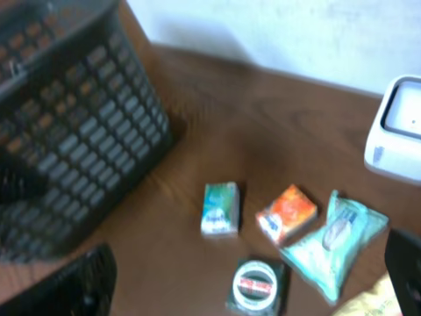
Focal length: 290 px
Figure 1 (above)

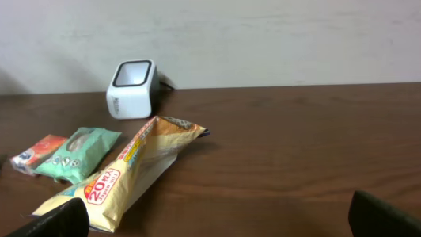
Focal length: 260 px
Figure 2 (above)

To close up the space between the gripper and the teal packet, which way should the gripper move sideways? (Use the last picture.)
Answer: left
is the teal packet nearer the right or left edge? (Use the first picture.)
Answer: right
